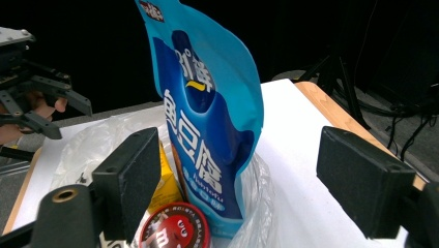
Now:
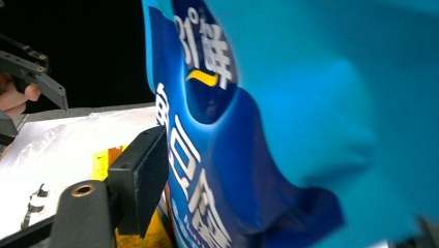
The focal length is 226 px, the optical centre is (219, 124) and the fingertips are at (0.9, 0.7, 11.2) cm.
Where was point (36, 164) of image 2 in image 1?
[75, 159]
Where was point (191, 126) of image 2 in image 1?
[192, 115]
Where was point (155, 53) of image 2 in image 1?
[161, 68]
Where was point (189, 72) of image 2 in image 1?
[187, 82]
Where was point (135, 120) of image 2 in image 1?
[146, 118]
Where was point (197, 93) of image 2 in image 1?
[193, 95]
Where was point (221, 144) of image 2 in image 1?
[210, 122]
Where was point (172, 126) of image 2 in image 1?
[179, 117]
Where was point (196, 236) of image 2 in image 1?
[202, 182]
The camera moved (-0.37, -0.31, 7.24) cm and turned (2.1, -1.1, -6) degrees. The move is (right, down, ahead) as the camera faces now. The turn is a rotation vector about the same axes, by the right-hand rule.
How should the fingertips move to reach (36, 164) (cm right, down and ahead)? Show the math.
Same point in image 1: (75, 159)
Lens distortion: small
Without the rotation = (75, 159) rotated by (-2.1, 1.1, 6) degrees = (77, 152)
Parallax in x = 77 − 36 = 41 px
Pixels from centre = 77 − 219 = -142 px
Depth = (focal length × move right − pixels from centre × move ahead) / parallax = (226 × (-0.37) − (-142) × 7.24) / 41 = (-83.62 − (-1028.08)) / 41 = 944.46 / 41 = 23.0 cm
Right of the camera ≈ -18.8 cm
Down from the camera ≈ 4.2 cm
From the fingertips = (right, down, depth) − fingertips = (-18.8, 4.2, 23.0) − (0.9, 0.7, 11.2) = (-19.7, 3.5, 11.8) cm
Would closing now pinch that exact spot? no
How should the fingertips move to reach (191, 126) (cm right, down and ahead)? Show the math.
Same point in image 1: (192, 115)
Lens distortion: small
Without the rotation = (192, 115) rotated by (-2.1, 1.1, 6) degrees = (197, 121)
Parallax in x = 197 − 191 = 6 px, too small to triangulate
Estimated depth ≈ 11.3 cm
Right of the camera = (x − centre x) × depth / focal length = (191 − 219) × 11.3 / 226 = -1.4 cm
Down from the camera = (y − centre y) × depth / focal length = (126 − 124) × 11.3 / 226 = 0.1 cm
From the fingertips = (right, down, depth) − fingertips = (-1.4, 0.1, 11.3) − (0.9, 0.7, 11.2) = (-2.3, -0.6, 0.1) cm
Would closing now pinch that exact spot? maybe
